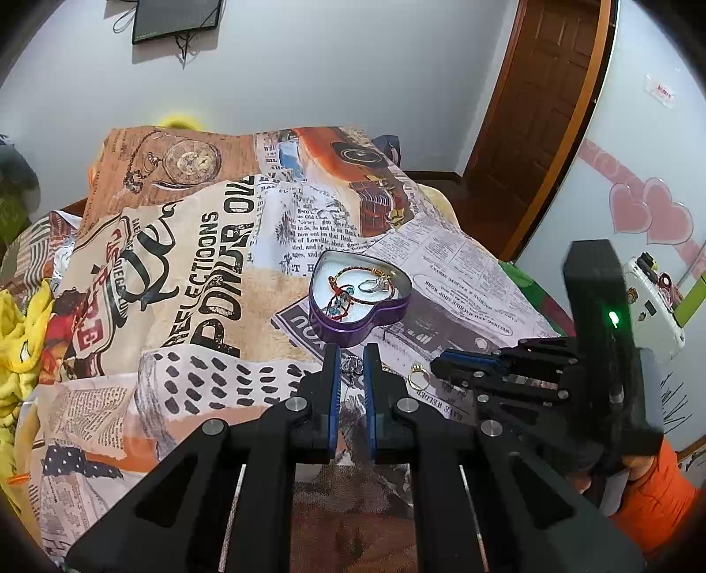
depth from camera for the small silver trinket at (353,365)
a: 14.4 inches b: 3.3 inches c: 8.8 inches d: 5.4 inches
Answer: c: 8.8 inches
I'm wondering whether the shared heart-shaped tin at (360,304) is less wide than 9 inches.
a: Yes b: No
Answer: a: Yes
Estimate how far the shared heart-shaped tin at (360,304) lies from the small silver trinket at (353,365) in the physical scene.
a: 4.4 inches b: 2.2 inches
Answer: b: 2.2 inches
